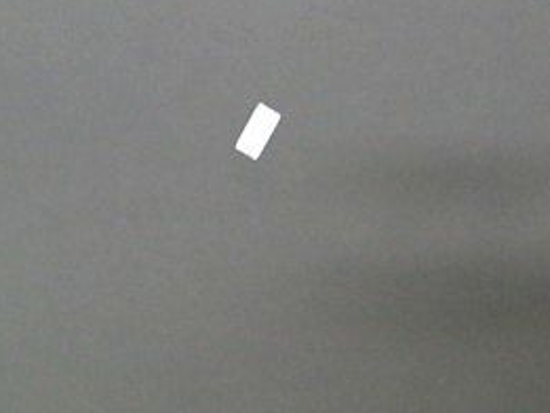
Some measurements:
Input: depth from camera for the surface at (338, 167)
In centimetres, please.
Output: 57.0
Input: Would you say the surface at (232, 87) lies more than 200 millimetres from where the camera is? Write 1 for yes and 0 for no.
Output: 1
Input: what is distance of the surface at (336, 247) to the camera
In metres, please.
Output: 0.588
